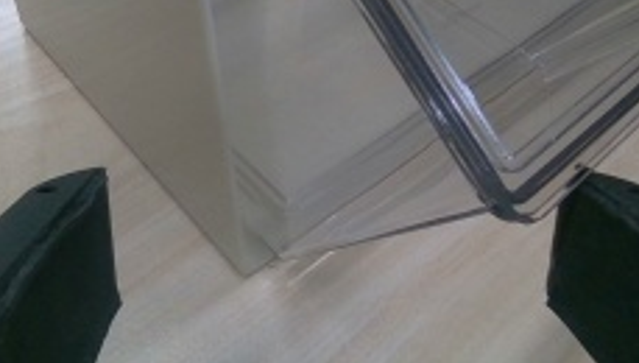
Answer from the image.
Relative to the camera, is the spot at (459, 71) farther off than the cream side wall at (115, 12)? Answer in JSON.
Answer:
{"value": true}
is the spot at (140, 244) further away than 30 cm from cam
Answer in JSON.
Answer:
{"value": false}
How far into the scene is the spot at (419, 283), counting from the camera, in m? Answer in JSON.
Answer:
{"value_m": 0.170}
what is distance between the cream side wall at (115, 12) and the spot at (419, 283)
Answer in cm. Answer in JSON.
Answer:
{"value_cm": 10.6}
